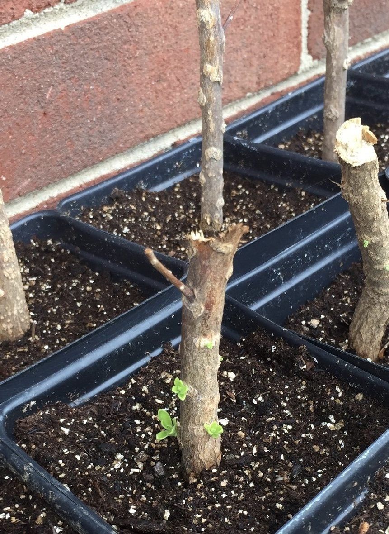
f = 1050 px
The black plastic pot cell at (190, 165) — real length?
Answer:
129 mm
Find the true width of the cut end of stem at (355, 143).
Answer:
14 mm
